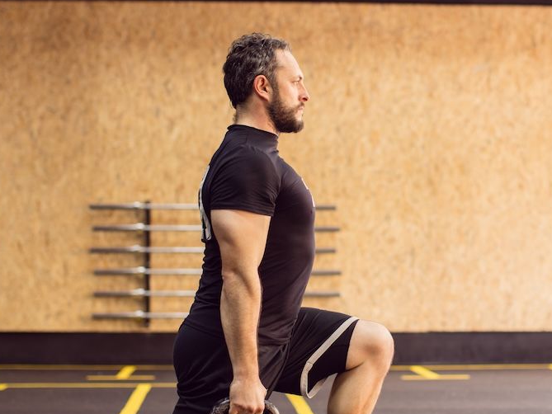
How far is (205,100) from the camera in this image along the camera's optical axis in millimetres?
9424

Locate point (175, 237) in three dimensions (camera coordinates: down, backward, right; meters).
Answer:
(0.28, -9.28, -0.93)

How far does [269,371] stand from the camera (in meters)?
3.23

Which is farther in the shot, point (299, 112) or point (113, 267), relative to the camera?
point (113, 267)

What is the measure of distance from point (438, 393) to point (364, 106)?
3.25 metres

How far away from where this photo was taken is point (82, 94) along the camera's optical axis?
9.44 m

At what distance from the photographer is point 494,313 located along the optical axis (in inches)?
367

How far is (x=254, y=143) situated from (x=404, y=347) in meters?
6.44

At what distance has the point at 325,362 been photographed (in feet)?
11.0

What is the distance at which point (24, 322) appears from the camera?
9298mm

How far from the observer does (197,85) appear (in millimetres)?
9429

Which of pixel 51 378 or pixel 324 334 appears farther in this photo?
pixel 51 378

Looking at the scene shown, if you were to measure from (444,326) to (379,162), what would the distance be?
1.68 meters

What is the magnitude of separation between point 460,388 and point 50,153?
4.41m

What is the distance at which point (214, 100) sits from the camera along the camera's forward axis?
9.44m

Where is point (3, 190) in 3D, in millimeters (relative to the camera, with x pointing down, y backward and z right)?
(-150, -9386, -2522)

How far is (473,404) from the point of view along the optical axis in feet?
21.5

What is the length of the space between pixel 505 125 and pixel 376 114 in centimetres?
126

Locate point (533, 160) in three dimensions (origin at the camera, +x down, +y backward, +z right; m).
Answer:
(-0.45, -9.40, 2.48)

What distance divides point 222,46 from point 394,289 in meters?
2.82

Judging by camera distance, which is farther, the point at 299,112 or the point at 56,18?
the point at 56,18
